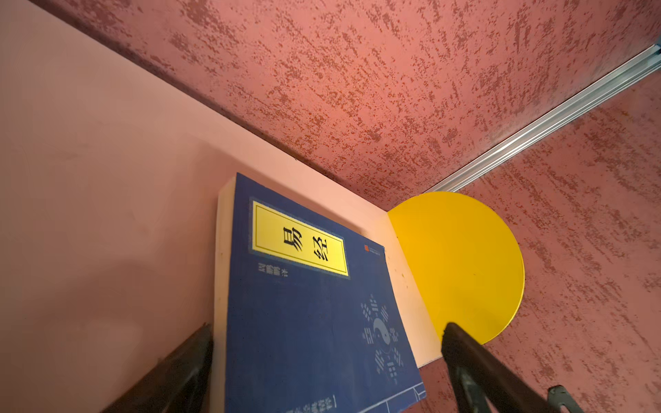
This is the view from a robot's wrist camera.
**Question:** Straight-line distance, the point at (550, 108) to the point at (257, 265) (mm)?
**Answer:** Roughly 711 millimeters.

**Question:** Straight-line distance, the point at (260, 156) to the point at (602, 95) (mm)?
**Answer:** Roughly 730 millimeters.

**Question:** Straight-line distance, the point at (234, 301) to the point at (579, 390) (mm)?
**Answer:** Roughly 683 millimeters.

